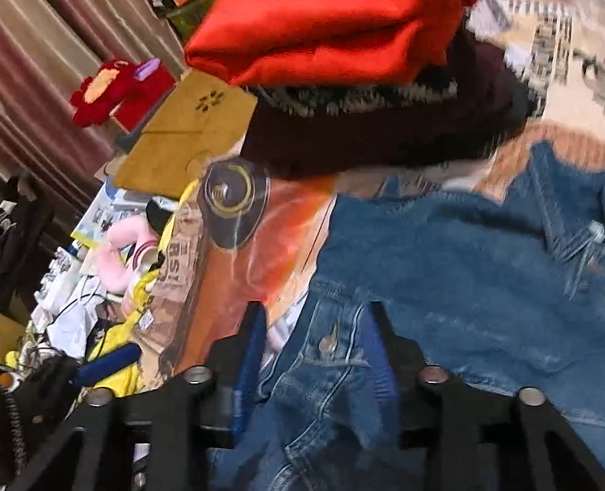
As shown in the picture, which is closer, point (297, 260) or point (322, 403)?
point (322, 403)

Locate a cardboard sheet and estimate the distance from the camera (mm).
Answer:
(192, 133), 668 mm

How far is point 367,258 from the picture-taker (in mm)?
295

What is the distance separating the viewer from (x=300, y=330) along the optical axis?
11.13 inches

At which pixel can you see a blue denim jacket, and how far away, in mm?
(509, 295), 223 mm

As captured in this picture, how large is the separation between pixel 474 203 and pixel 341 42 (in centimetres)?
17.5

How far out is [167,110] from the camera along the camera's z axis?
74.7cm

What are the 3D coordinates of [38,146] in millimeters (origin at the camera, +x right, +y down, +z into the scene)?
(-1245, -447, 1141)

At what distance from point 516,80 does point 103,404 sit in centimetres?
41.1

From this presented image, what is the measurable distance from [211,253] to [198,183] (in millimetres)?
118

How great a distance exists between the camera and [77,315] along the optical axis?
2.045ft

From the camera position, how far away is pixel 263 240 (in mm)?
364

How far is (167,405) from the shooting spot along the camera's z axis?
2.76 inches

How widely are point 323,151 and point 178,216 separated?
23.1 cm

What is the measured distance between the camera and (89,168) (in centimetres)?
136.8

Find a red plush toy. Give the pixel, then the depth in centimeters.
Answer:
(105,89), 85.8 centimeters

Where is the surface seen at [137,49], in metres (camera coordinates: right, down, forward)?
(-0.849, -0.981, 1.316)

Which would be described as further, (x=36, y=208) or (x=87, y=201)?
(x=87, y=201)

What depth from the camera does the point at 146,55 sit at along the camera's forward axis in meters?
1.359

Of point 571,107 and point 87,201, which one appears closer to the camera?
point 571,107
